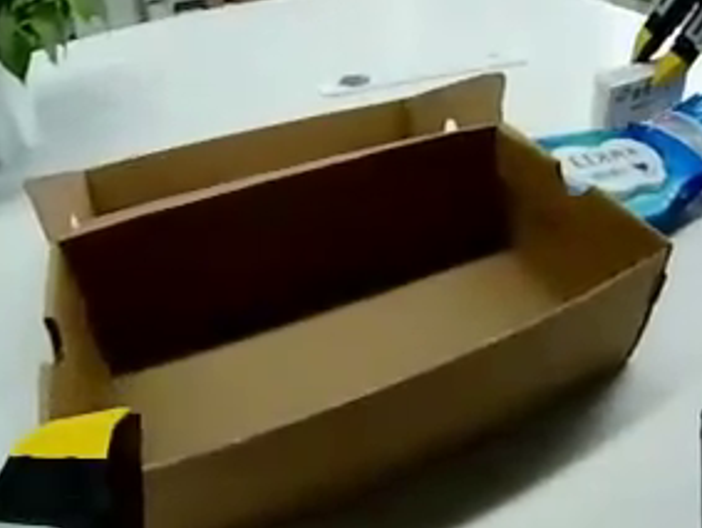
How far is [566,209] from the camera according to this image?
289 mm

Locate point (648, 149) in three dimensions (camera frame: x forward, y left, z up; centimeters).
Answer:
(40.0, -26.0, 9.5)

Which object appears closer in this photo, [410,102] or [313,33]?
[410,102]

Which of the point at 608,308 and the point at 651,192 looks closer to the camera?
the point at 608,308

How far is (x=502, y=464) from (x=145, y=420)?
0.638ft

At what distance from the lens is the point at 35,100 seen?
70.2cm

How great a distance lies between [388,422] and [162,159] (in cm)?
31.1

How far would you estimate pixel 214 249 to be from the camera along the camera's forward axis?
0.298 metres

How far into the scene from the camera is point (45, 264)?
15.43 inches

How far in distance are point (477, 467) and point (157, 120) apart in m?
0.527

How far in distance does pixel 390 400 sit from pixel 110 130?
1.769 feet

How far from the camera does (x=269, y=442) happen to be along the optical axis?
0.175 meters

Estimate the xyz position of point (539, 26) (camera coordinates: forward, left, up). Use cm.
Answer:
(80.3, -32.4, 41.2)

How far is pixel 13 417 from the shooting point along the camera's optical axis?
277 millimetres

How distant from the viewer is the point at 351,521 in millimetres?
230

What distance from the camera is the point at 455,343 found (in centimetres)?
30.5

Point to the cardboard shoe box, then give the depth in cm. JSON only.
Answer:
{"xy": [358, 316], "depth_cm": 32.9}

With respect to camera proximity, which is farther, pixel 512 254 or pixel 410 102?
pixel 410 102
